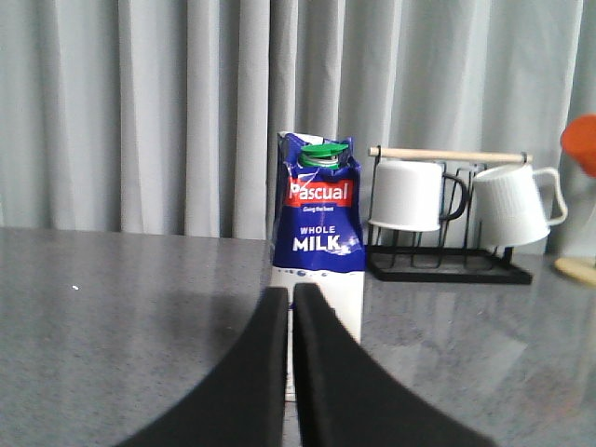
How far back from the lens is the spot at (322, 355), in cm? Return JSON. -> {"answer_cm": 8.2}
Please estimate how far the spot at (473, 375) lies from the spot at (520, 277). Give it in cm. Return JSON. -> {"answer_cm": 31.5}
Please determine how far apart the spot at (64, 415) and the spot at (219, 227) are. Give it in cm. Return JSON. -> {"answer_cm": 49.3}
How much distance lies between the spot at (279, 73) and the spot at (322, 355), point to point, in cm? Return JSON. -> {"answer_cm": 70.3}
